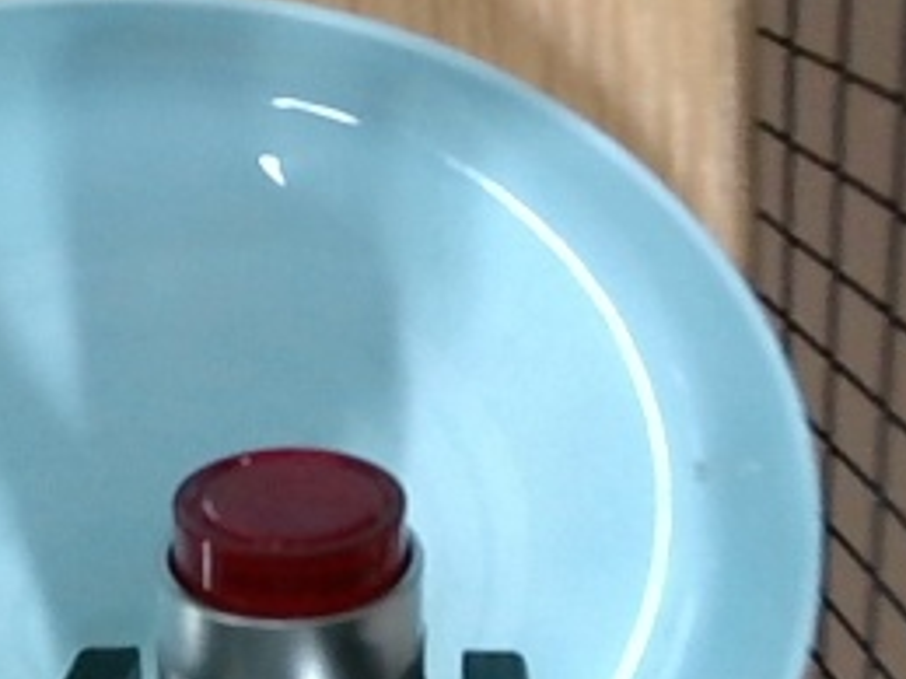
To put the red button at (288, 530) at the image centre by turning the camera, should the camera turn left or right? left
Which way should the red button at (288, 530) slide to reach the farther side edge of the photo, left or right? right
